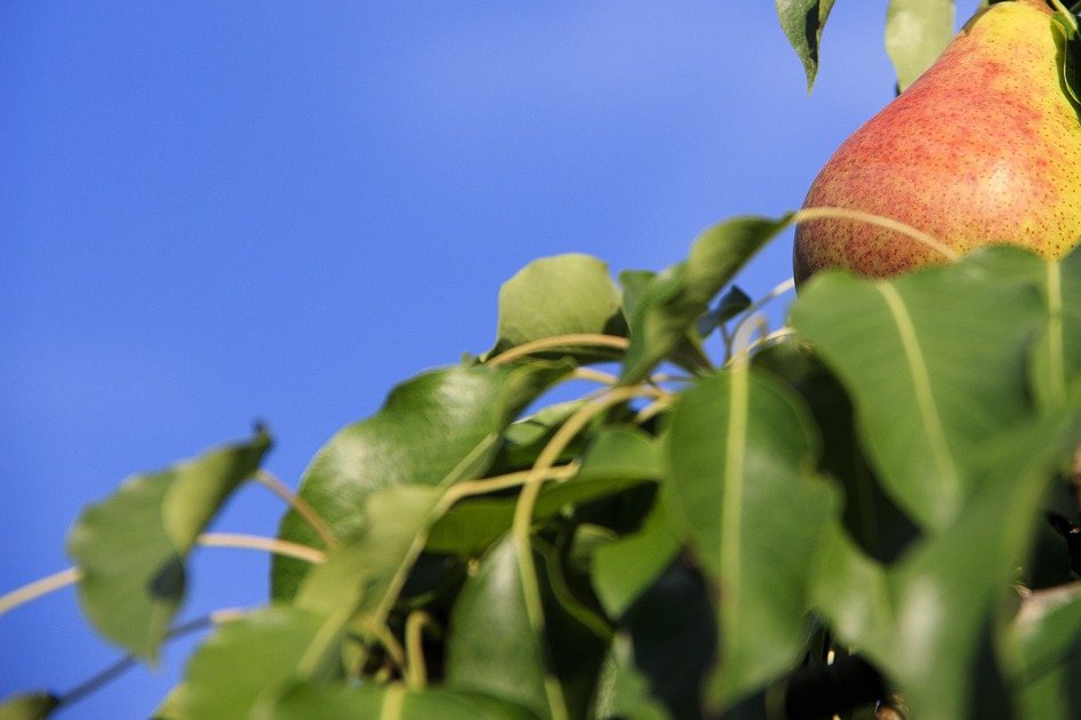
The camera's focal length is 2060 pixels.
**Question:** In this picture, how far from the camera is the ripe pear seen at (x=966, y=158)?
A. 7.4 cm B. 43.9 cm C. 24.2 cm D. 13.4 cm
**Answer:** B.

